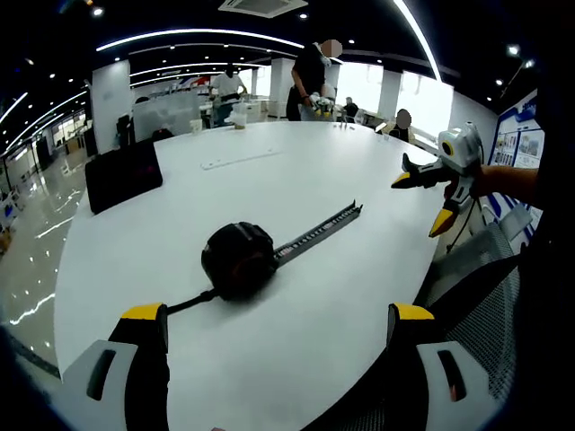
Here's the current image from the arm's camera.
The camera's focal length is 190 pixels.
The spot at pixel (353, 188) is at a depth of 19.8 in.
The case at pixel (238, 259) is at a depth of 7.3 in.
The spot at pixel (224, 153) is at a depth of 25.6 in.
The spot at pixel (383, 259) is at a depth of 11.7 in.
The spot at pixel (384, 118) is at a depth of 185.7 in.
The spot at pixel (349, 97) is at a depth of 196.0 in.
The distance of the spot at pixel (234, 138) from the case at pixel (238, 259) is about 31.4 in.
The spot at pixel (185, 93) lies at roughly 34.5 in from the camera.
